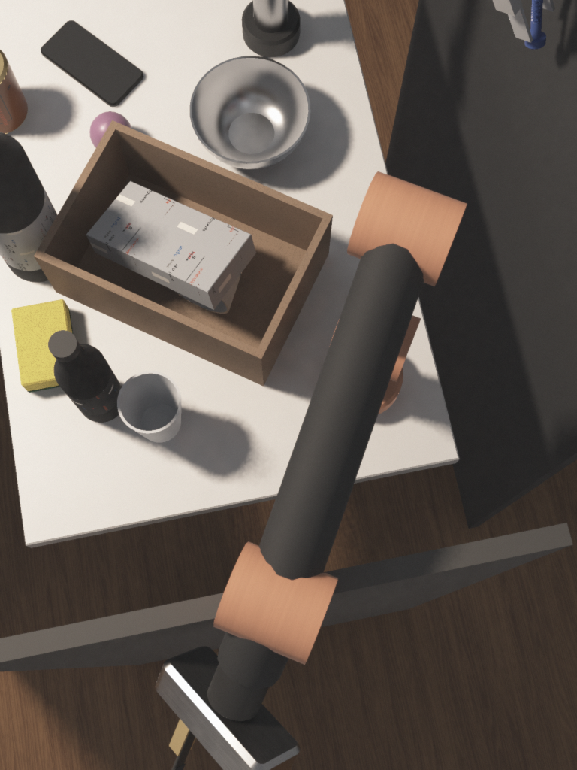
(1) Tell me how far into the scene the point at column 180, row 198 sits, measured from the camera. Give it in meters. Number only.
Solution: 1.32
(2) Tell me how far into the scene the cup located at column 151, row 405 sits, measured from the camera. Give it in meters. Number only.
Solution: 1.25
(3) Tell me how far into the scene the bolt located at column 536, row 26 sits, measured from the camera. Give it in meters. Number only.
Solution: 1.07
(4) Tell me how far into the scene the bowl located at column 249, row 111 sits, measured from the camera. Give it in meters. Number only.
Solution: 1.36
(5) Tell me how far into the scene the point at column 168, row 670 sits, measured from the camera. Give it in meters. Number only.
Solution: 0.88
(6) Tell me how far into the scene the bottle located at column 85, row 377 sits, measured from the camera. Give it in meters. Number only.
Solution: 1.09
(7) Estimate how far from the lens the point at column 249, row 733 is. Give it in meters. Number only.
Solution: 0.85
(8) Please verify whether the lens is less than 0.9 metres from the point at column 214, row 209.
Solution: no
